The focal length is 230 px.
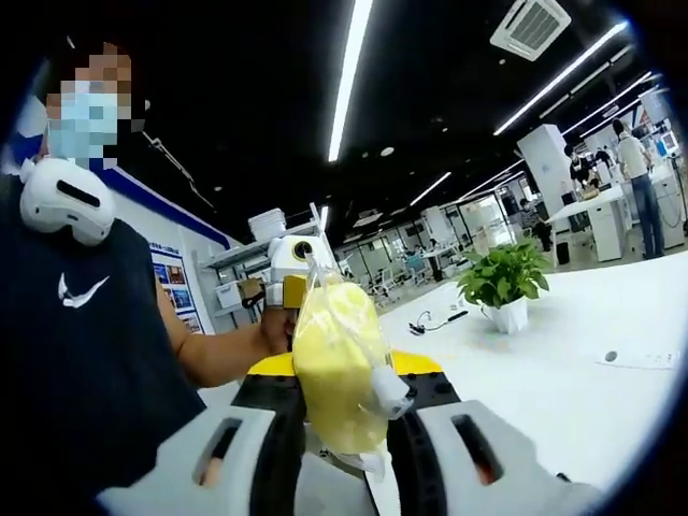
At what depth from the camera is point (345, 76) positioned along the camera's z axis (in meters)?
1.345

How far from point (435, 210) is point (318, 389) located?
6.013 metres

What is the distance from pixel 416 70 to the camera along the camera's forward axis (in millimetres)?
1662

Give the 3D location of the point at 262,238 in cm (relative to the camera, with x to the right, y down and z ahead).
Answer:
(-92.1, -17.3, 240.2)

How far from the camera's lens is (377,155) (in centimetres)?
332.2

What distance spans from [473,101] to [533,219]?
9.209 feet

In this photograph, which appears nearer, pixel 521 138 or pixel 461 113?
pixel 461 113

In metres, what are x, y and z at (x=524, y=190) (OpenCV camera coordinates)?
(4.515, -1.591, 4.248)

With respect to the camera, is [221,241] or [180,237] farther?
[221,241]

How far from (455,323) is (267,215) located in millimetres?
2261

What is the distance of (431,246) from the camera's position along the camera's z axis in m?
5.594

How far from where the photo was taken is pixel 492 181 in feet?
15.420

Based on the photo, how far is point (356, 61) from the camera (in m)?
1.192

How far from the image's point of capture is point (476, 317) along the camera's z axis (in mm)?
907

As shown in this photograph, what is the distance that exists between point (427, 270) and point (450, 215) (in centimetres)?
159.6

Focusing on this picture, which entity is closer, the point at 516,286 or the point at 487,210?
the point at 516,286

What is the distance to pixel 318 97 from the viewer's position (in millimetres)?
1830

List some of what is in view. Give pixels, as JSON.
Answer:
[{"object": "clear plastic bag", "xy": [342, 360]}]
